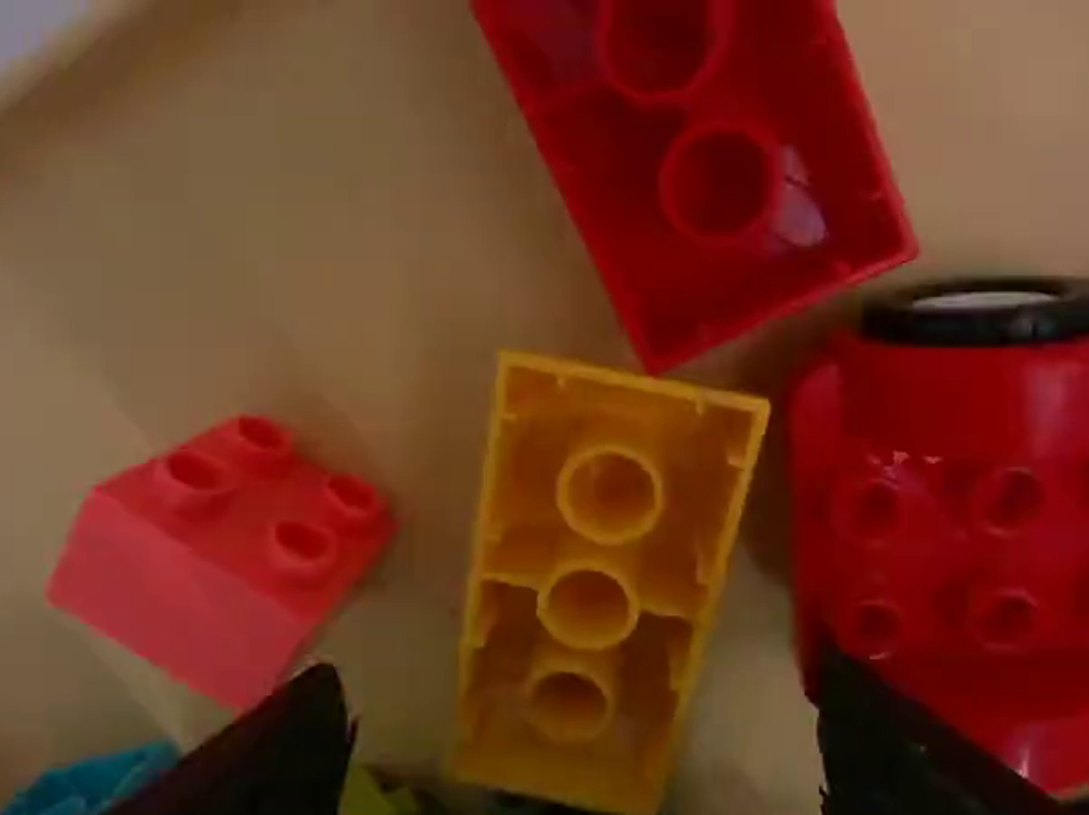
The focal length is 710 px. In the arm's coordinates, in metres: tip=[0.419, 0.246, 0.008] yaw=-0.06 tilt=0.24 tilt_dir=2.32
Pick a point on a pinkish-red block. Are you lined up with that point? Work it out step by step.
Pinkish-red block: at (223, 553)
Where the gripper would land: (585, 693)
Error right in the image ≈ -0.044 m
Error up in the image ≈ 0.021 m
Image right, in the arm's axes = (cos(yaw), sin(yaw)) = (cos(-0.06), sin(-0.06)) = (0.998, -0.060)
Image up, in the arm's axes = (-sin(yaw), cos(yaw)) = (0.060, 0.998)
Move = error right × image right + error up × image up = -0.044 × (0.998, -0.060) + 0.021 × (0.060, 0.998) = (-0.043, 0.024) m
Goal = tip + move = (0.419, 0.246) + (-0.043, 0.024) = (0.376, 0.270) m
Distance to move = √((-0.043)² + 0.024²) = 0.049 m
Lined up (within 0.02 m)? 0.049 ≥ 0.02, so no
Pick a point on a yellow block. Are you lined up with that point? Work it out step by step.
Yellow block: at (611, 498)
Where the gripper would land: (585, 693)
Error right in the image ≈ 0.003 m
Error up in the image ≈ 0.027 m
Image right, in the arm's axes = (cos(yaw), sin(yaw)) = (cos(-0.06), sin(-0.06)) = (0.998, -0.060)
Image up, in the arm's axes = (-sin(yaw), cos(yaw)) = (0.060, 0.998)
Move = error right × image right + error up × image up = 0.003 × (0.998, -0.060) + 0.027 × (0.060, 0.998) = (0.005, 0.027) m
Goal = tip + move = (0.419, 0.246) + (0.005, 0.027) = (0.424, 0.273) m
Distance to move = √(0.005² + 0.027²) = 0.027 m
Lined up (within 0.02 m)? 0.027 ≥ 0.02, so no
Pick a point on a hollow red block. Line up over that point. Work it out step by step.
Hollow red block: at (720, 172)
Where the gripper would land: (585, 693)
Error right in the image ≈ 0.015 m
Error up in the image ≈ 0.066 m
Image right, in the arm's axes = (cos(yaw), sin(yaw)) = (cos(-0.06), sin(-0.06)) = (0.998, -0.060)
Image up, in the arm's axes = (-sin(yaw), cos(yaw)) = (0.060, 0.998)
Move = error right × image right + error up × image up = 0.015 × (0.998, -0.060) + 0.066 × (0.060, 0.998) = (0.019, 0.065) m
Goal = tip + move = (0.419, 0.246) + (0.019, 0.065) = (0.438, 0.311) m
Distance to move = √(0.019² + 0.065²) = 0.068 m
Lined up before the move (within 0.02 m)? 0.068 ≥ 0.02, so no
